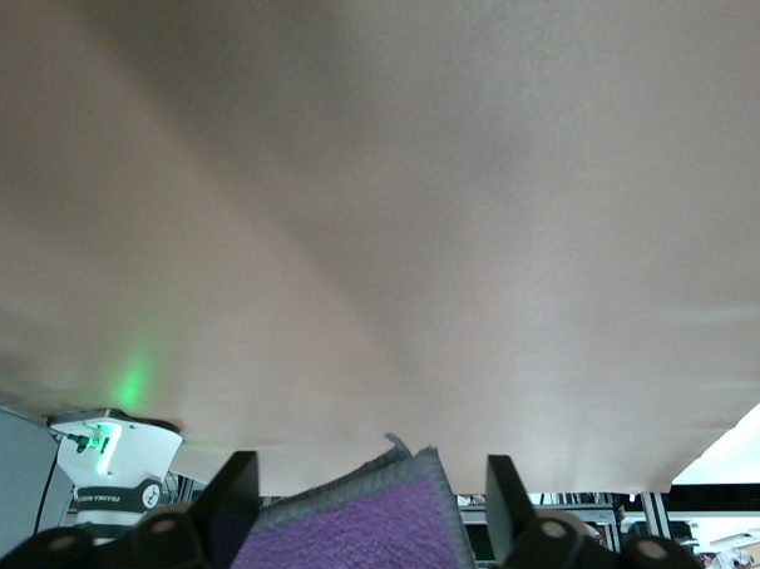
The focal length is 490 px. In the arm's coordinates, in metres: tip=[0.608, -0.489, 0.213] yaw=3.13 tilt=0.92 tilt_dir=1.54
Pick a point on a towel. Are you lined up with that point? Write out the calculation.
Towel: pixel (361, 540)
Spot straight below the gripper: (388, 99)
Error right in the picture ≈ -0.001 m
Error up in the picture ≈ 0.018 m (as if seen from straight overhead; perspective puts the point's pixel below the landing spot)
Picture right, in the arm's axes = (cos(yaw), sin(yaw)) = (cos(3.13), sin(3.13)) = (-1.000, 0.012)
Picture up, in the arm's axes = (-sin(yaw), cos(yaw)) = (-0.012, -1.000)
Move = error right · picture right + error up · picture up = -0.001 · (-1.000, 0.012) + 0.018 · (-0.012, -1.000) = (0.001, -0.018) m
Goal = tip + move = (0.608, -0.489) + (0.001, -0.018) = (0.609, -0.507) m
Length of the move = √(0.001² + (-0.018)²) = 0.018 m
Lined up (within 0.02 m)? 0.018 < 0.02, so yes
